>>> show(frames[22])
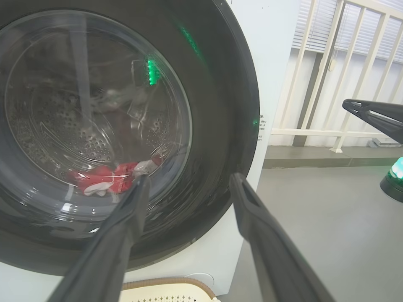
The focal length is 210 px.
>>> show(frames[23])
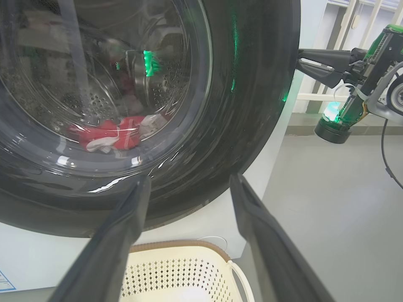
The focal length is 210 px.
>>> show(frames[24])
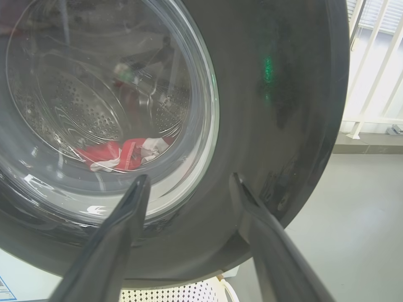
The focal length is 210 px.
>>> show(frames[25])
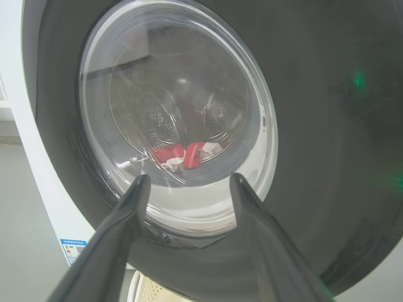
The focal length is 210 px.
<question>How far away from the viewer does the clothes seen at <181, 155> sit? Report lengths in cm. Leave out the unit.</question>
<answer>46.8</answer>
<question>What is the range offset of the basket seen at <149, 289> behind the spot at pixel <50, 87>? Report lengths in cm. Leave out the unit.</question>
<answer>17.3</answer>
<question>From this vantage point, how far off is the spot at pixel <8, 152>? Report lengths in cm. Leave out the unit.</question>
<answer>102.9</answer>
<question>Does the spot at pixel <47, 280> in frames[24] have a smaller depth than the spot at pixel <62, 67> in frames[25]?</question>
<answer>no</answer>
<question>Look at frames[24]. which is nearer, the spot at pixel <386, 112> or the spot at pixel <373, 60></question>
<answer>spot at pixel <373, 60></answer>
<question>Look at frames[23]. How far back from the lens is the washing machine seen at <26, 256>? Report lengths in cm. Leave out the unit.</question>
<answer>34.3</answer>
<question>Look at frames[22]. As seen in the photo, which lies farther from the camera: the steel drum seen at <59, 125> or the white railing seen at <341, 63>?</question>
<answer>white railing</answer>
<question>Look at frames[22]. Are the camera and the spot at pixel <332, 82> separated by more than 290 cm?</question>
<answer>no</answer>
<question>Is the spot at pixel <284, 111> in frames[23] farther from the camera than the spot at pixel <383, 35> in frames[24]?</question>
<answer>no</answer>
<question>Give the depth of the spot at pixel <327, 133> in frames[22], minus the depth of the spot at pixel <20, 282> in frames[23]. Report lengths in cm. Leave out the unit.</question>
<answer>117.7</answer>
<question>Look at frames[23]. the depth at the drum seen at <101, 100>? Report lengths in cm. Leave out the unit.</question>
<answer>32.7</answer>
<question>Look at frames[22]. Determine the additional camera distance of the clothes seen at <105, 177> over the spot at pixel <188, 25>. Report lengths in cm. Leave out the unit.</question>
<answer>16.4</answer>
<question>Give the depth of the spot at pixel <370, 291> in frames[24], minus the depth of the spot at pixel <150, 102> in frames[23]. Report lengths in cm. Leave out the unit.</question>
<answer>20.7</answer>
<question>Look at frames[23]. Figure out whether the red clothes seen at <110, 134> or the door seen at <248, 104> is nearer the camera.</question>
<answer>door</answer>
